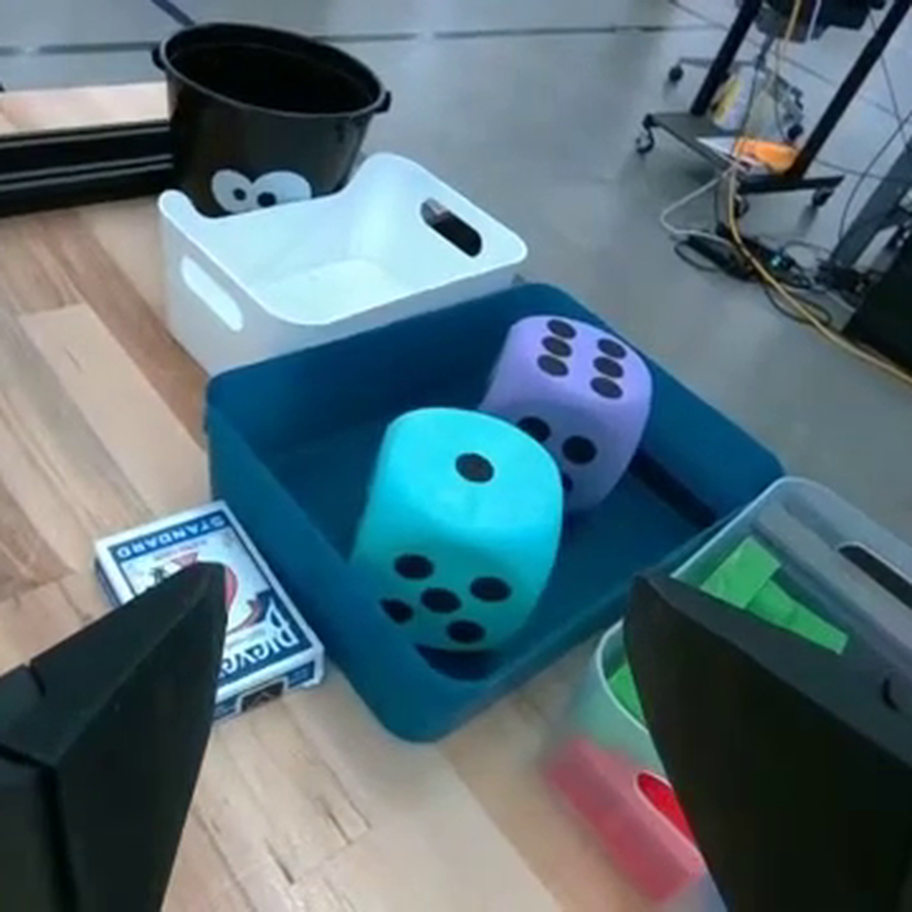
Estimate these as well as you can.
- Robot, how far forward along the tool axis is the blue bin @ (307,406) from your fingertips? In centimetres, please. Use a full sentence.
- The approach depth from the fingertips to the blue bin @ (307,406) is about 32.5 cm.
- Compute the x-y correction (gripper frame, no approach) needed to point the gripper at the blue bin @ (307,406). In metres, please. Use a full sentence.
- In the end effector's frame, pointing the fingers straight at the blue bin @ (307,406) calls for a shift of 0.034 m to the left and 0.072 m down.
